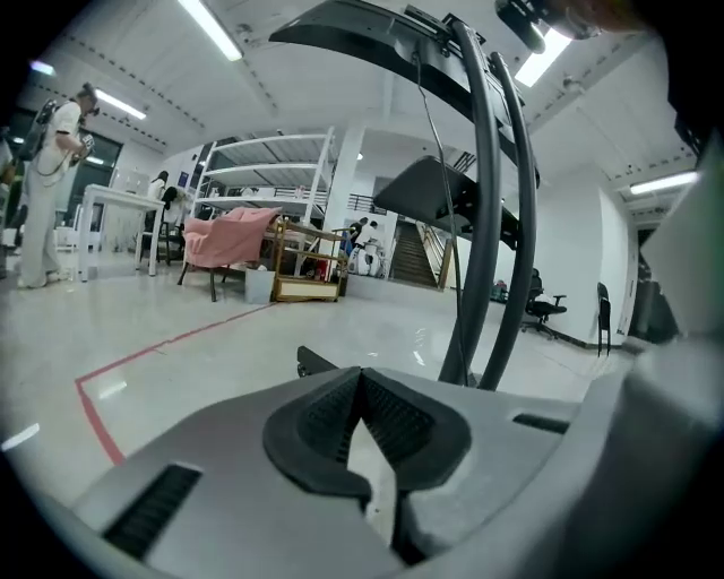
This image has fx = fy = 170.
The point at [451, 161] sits 3.29 m from the camera.
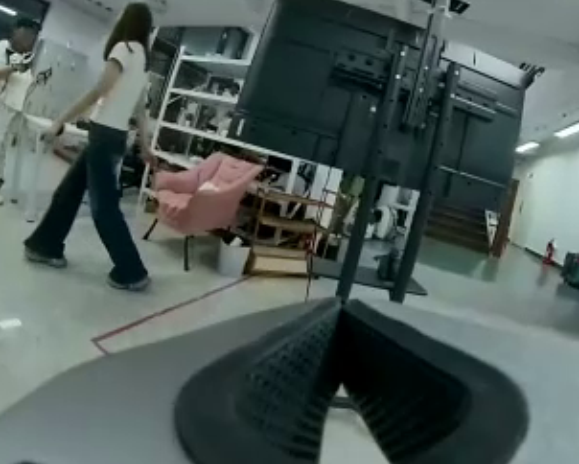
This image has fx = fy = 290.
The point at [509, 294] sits 2.75 m from the camera.
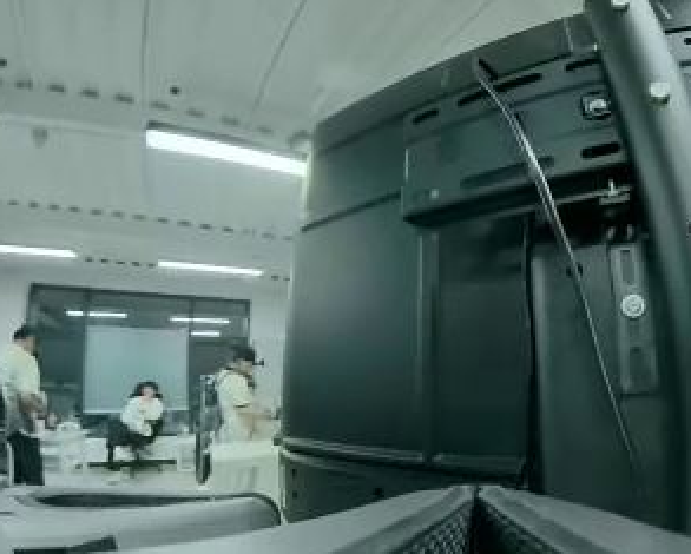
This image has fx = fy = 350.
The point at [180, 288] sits 5.58 m from the camera.
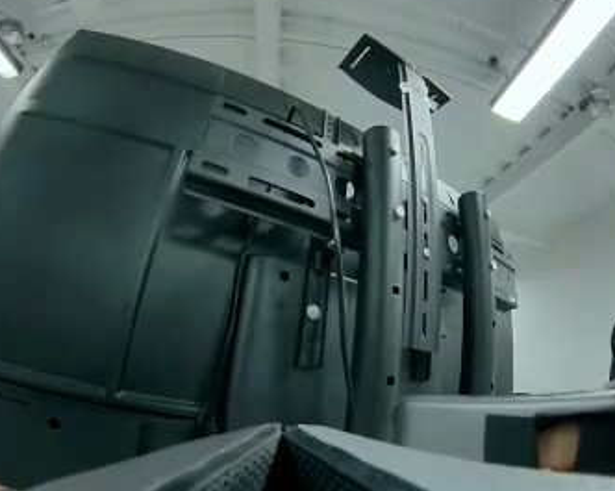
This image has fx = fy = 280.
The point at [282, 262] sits 0.34 m from the camera.
